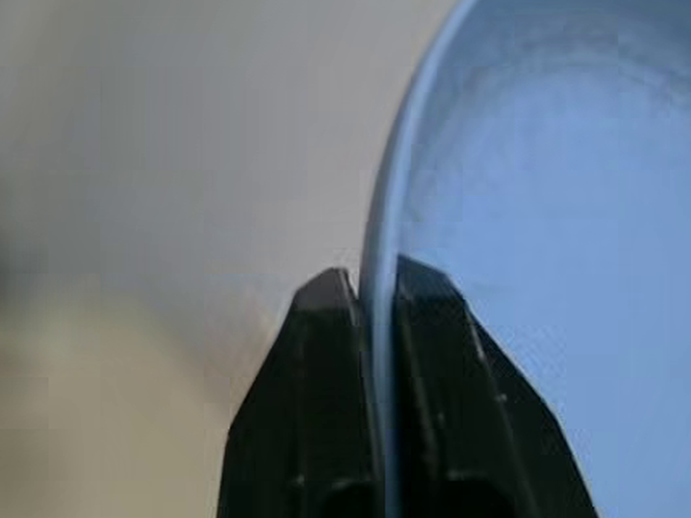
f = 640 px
- the surface at x=316, y=377 distance from viewpoint: 0.068 meters
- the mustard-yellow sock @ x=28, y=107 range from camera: Not in frame
